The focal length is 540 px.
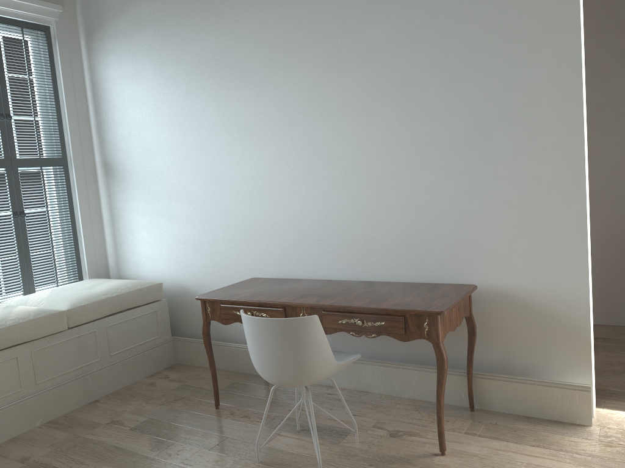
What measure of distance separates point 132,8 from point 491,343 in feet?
10.7

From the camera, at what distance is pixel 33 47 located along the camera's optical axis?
395cm

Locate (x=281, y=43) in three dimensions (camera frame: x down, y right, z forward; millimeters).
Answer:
(-1144, -185, 3246)

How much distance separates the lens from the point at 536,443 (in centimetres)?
243

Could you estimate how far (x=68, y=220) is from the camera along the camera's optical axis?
13.6ft

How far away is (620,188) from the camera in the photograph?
3837mm

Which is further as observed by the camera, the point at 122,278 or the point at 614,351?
the point at 122,278

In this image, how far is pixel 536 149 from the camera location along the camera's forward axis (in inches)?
102

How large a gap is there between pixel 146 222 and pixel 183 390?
4.39 feet

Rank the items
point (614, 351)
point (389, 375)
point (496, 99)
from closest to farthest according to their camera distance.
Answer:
point (496, 99) < point (389, 375) < point (614, 351)

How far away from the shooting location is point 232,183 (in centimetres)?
359

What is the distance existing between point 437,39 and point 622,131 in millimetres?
1860

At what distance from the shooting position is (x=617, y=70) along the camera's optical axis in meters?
3.75

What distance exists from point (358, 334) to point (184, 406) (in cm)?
129

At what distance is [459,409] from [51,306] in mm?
2493

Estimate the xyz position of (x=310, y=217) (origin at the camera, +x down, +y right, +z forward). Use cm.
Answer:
(-10, -1, 331)

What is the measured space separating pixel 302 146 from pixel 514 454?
6.50ft

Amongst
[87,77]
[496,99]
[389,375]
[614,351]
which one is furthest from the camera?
[87,77]

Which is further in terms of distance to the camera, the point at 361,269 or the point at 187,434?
the point at 361,269

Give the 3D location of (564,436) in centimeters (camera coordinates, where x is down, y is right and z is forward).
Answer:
(92, 115, 247)

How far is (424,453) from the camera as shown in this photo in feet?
7.94

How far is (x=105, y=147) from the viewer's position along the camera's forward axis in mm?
4202

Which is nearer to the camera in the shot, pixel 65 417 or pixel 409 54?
pixel 409 54
